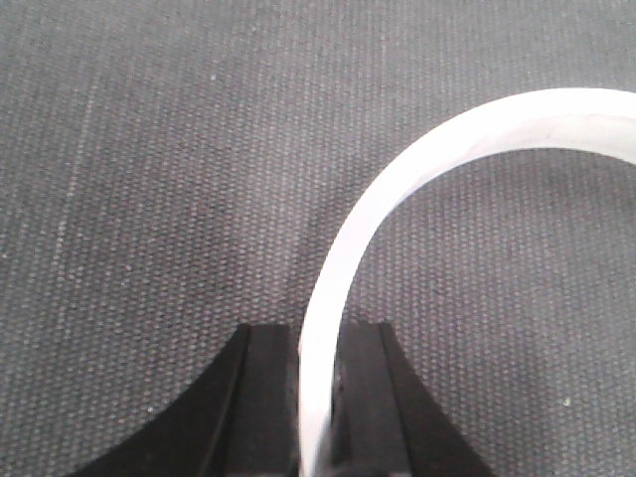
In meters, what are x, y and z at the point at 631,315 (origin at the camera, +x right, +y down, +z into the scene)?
(0.092, 0.027, 0.139)

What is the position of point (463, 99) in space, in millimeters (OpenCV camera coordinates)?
(49, -37, 152)

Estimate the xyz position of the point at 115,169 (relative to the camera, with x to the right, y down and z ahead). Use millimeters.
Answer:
(-51, -14, 134)

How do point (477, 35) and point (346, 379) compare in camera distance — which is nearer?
point (346, 379)

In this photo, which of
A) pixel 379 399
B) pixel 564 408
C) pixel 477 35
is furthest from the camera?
pixel 477 35

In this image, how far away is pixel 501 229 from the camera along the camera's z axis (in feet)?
0.464

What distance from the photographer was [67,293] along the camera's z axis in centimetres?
12.4

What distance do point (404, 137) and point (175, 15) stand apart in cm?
7.9

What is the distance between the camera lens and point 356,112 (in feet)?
0.482

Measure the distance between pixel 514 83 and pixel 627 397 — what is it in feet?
0.314

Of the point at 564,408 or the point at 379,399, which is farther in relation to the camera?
the point at 564,408

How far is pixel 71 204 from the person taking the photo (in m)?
0.131

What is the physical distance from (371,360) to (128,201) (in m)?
0.077

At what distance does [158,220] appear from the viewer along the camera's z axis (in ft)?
0.431

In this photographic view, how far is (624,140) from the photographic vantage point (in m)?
0.141

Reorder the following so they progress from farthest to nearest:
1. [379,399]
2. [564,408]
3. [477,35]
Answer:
[477,35], [564,408], [379,399]

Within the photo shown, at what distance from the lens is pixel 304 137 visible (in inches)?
5.63

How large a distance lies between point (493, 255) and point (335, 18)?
0.087 metres

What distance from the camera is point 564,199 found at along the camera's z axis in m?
0.147

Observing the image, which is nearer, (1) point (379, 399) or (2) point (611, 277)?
(1) point (379, 399)

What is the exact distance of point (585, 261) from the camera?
0.465ft

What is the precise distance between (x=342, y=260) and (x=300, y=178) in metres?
0.036

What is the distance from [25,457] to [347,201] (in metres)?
0.100
